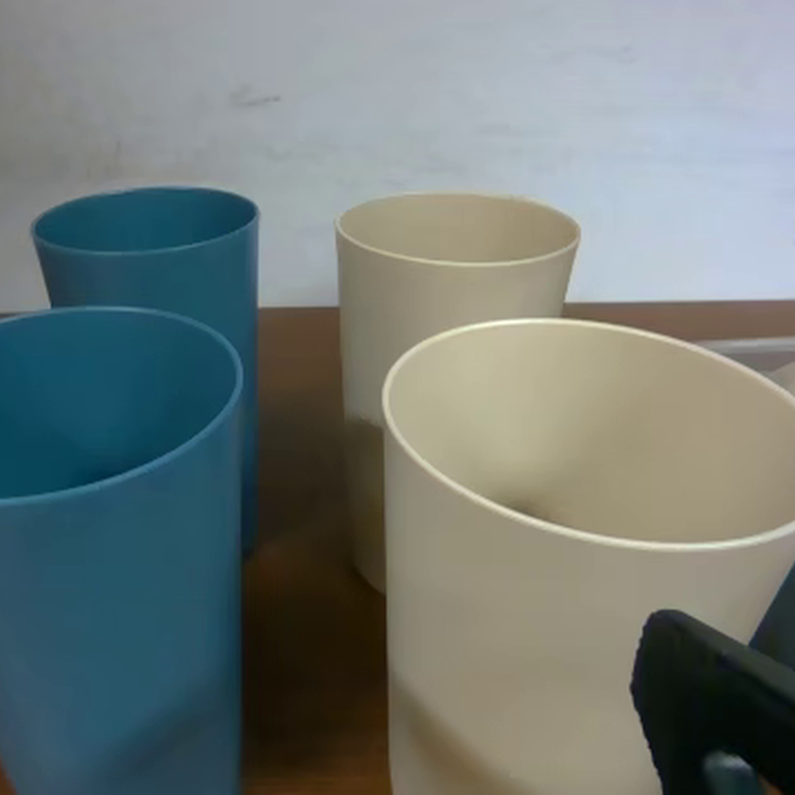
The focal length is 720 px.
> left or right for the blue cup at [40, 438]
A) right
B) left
B)
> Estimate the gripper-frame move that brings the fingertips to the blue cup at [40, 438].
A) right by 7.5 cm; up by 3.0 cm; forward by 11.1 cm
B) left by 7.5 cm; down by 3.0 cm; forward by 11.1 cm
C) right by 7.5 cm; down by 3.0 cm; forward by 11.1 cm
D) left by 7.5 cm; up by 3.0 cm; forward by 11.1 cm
B)
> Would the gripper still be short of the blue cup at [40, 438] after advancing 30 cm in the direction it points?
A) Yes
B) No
B)
